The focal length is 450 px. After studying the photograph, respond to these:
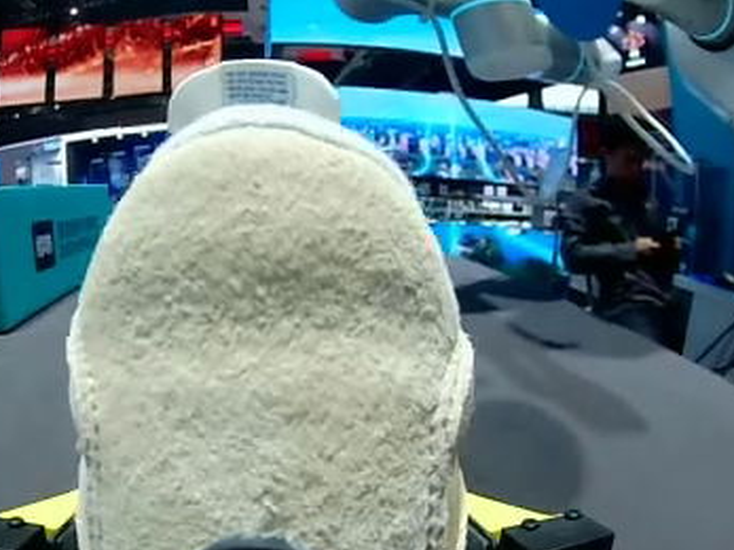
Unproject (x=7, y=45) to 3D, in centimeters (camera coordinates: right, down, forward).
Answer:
(-388.5, -288.9, 340.0)

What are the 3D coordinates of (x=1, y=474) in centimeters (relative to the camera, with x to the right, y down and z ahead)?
(-16.1, 8.5, 13.4)

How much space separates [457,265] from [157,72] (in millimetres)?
4682

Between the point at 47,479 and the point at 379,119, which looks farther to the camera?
the point at 379,119

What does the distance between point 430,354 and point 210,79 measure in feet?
0.51

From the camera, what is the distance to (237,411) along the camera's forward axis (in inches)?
1.99

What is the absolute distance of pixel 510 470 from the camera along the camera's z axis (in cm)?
17.7

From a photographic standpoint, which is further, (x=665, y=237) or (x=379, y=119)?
(x=379, y=119)

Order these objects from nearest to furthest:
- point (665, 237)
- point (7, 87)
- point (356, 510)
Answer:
point (356, 510) < point (665, 237) < point (7, 87)

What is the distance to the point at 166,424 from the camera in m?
0.05

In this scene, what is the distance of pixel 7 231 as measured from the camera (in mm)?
320

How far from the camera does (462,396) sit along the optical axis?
0.06 metres

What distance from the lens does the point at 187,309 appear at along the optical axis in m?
0.05

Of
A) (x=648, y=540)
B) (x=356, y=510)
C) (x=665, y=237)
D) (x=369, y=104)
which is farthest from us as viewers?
(x=369, y=104)

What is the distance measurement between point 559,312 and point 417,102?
83.68 inches

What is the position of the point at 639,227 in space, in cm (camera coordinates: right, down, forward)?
(90.0, -18.3, 126.9)

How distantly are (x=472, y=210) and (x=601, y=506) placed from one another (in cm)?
256.4

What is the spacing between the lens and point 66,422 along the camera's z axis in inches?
7.43

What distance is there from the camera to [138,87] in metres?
4.09

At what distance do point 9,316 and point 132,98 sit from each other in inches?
187.16

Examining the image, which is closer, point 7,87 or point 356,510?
point 356,510

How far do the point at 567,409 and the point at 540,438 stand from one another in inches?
1.73

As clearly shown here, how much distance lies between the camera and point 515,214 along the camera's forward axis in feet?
8.75
